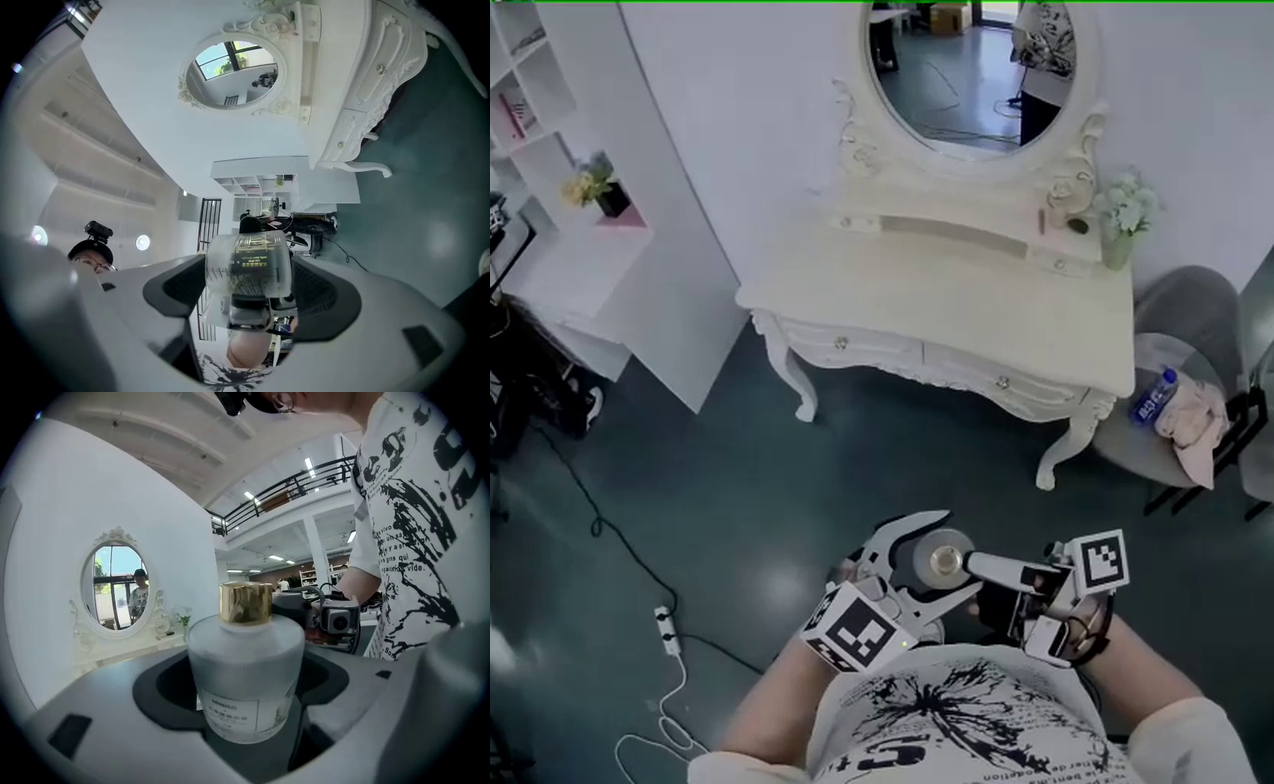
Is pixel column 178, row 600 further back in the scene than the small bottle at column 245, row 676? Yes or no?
Yes.
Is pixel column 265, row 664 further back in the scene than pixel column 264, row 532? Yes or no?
No.
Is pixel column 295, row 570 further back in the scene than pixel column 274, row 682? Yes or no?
Yes.
